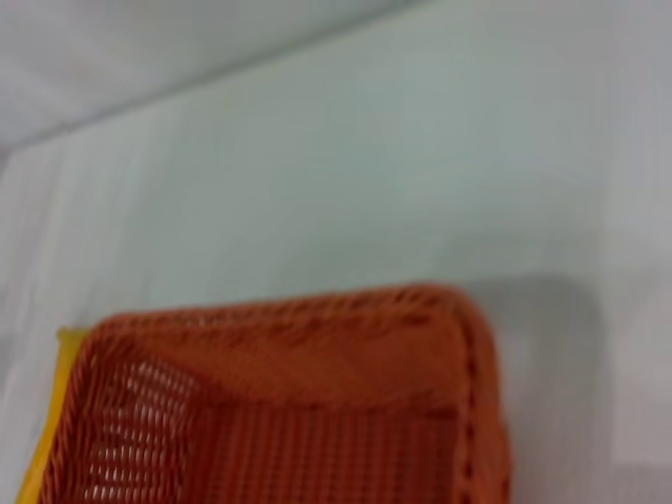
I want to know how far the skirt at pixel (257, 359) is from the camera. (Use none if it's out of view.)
none
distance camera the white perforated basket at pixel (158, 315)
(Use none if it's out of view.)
none
